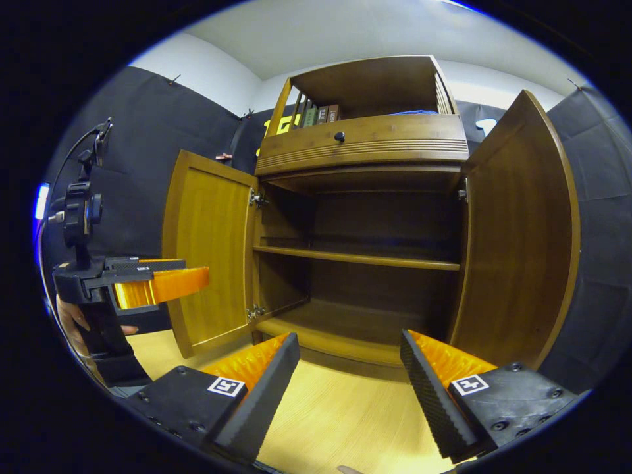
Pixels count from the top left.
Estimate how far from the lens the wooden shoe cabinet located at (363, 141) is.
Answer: Approx. 42.9 cm
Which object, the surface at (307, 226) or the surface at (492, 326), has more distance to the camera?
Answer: The surface at (307, 226)
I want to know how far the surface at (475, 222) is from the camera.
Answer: Approx. 27.7 cm
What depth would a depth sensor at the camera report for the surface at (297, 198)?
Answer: Approx. 78.1 cm
